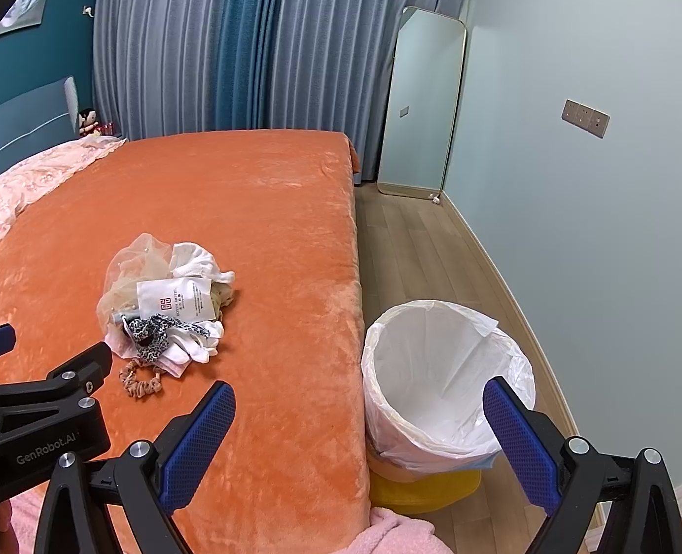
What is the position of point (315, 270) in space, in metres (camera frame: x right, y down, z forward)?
(-0.046, -0.012, 0.565)

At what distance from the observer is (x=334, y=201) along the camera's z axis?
81.2cm

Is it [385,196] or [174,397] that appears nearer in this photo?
[174,397]

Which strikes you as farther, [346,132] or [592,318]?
[346,132]

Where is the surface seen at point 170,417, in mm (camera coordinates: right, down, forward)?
(-216, 168, 309)

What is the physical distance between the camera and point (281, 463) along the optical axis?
286 millimetres

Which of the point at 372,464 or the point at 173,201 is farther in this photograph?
the point at 173,201

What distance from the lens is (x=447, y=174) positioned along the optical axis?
2.084 metres

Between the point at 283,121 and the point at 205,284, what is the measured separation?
1.872m

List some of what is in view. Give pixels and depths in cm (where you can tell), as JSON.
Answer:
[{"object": "standing mirror", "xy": [420, 104]}, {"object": "white liner", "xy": [444, 386], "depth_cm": 54.3}]

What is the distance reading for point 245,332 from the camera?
43.2 cm

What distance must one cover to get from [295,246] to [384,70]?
5.828 feet

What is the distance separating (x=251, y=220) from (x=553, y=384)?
1.135 metres

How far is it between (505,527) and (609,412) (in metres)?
0.478

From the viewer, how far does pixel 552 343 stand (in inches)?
37.24

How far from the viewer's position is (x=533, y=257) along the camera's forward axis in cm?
111.8

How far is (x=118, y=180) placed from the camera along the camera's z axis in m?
0.944

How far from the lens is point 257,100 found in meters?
1.786
